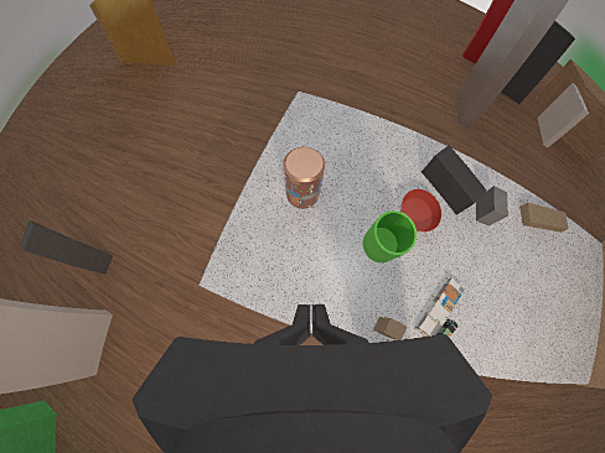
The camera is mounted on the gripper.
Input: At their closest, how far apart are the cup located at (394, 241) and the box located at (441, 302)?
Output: 119 millimeters
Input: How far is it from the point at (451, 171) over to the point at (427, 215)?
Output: 108 millimeters
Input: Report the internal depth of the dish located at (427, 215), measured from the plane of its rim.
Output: 26 millimeters
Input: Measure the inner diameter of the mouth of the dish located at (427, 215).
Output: 90 millimeters
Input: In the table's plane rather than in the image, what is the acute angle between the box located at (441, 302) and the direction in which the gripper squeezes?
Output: 48 degrees
